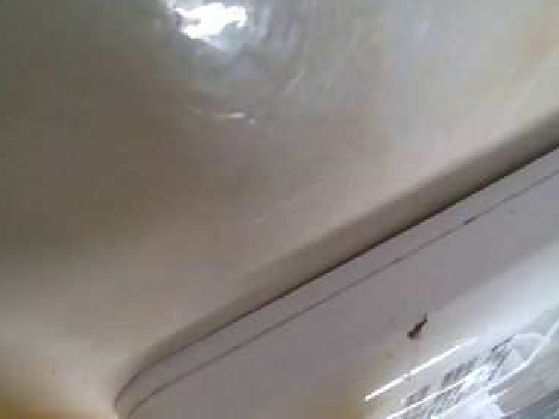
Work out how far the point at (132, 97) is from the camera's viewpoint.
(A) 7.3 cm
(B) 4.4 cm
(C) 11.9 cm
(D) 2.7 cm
(B)
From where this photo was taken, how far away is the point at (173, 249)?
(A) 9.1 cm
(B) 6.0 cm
(B)
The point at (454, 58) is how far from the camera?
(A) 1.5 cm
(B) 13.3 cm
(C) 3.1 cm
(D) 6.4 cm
(D)
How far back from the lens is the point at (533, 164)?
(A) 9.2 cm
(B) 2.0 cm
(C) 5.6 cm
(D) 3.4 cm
(A)
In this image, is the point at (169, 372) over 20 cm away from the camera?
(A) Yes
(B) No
(B)
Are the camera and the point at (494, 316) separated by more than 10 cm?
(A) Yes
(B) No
(B)
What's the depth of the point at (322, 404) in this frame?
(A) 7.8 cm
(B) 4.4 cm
(A)
